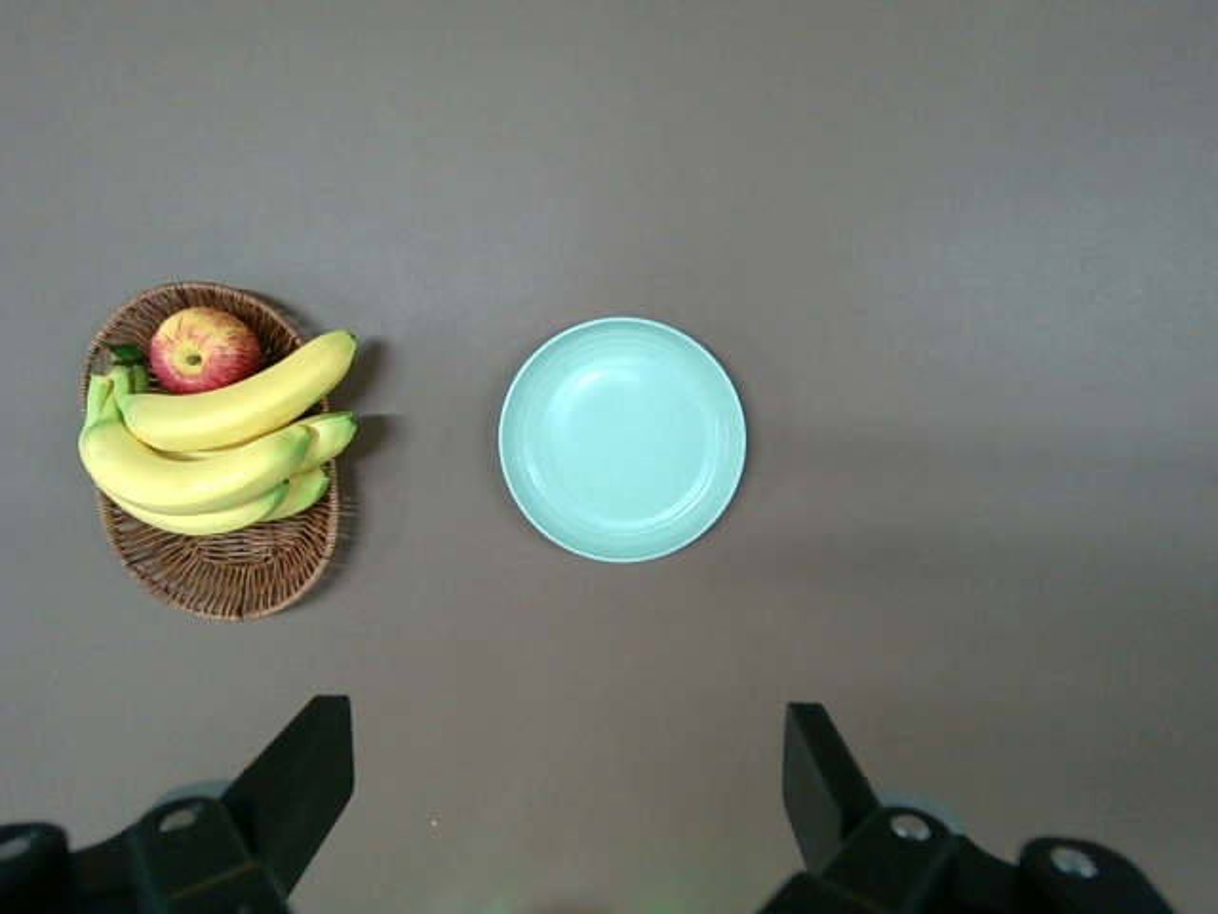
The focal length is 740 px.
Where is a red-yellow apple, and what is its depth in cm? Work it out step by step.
Position in the image: (204, 347)
Edge pixels: (193, 307), (213, 388)
Size in pixels = √((213 − 193)² + (388 − 307)²) = 83 px
True size ≈ 6.2 cm
Depth = focal length × true size ÷ size in pixels = 740 × 6.2 ÷ 83 = 55.3 cm
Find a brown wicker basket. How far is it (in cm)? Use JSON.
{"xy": [238, 576], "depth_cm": 63.9}
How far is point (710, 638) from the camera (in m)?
0.645
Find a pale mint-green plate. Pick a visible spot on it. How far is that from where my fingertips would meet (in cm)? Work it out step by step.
Where the fingertips would meet: pixel (568, 744), depth ≈ 16.4 cm
Pale mint-green plate: pixel (623, 417), depth ≈ 61.3 cm
Ahead = object depth − fingertip depth = 61.3 − 16.4 = 44.9 cm
Right of the fingertips ≈ 1.7 cm
Down from the fingertips ≈ -10.1 cm
Total distance = √(ahead² + right² + down²) = √(44.9² + 1.7² + (-10.1)²) = 46.1 cm
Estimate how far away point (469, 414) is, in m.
0.621
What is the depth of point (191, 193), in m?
0.599
